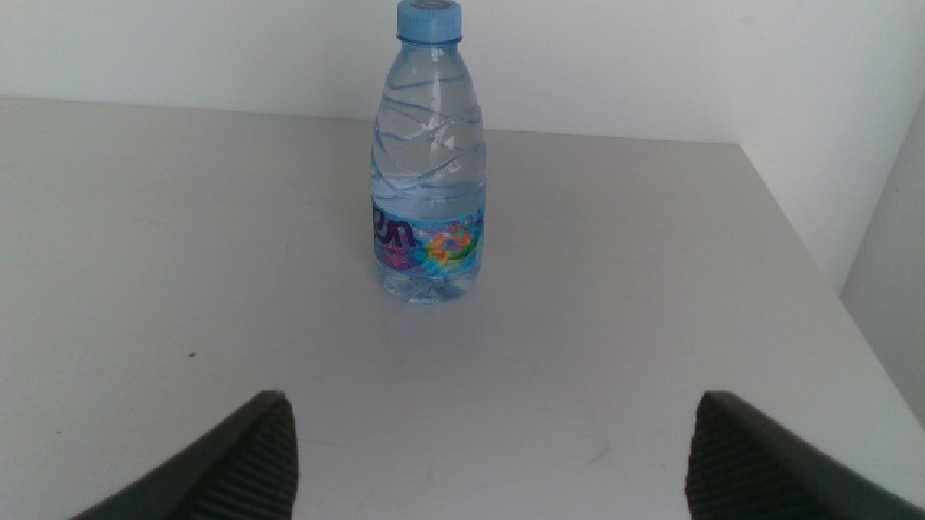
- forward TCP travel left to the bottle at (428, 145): 23.6 cm
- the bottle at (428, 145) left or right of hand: left
